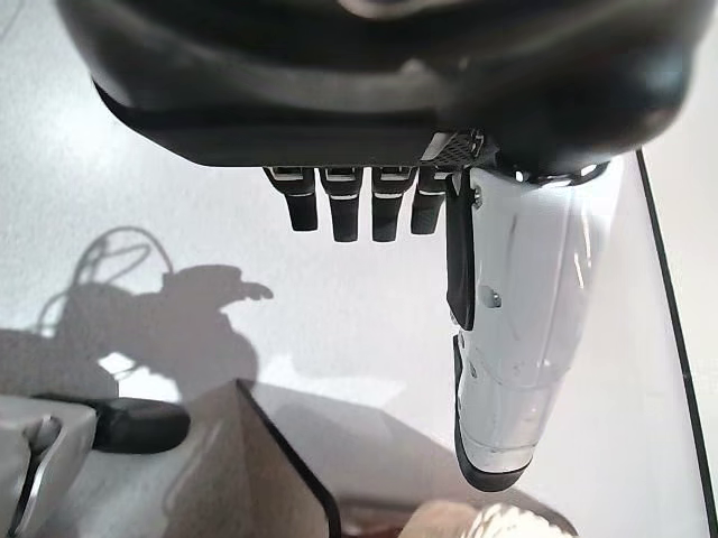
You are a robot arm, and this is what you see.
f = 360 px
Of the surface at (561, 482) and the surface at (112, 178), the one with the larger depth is the surface at (561, 482).
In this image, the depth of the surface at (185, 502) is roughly 471 mm.
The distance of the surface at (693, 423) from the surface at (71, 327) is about 1532 mm.
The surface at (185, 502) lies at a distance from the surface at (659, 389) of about 1198 mm.
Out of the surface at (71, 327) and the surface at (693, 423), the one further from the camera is the surface at (693, 423).
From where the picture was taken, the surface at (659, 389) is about 1026 mm away.
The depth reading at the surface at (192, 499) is 476 mm.
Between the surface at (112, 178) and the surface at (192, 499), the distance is 443 mm.
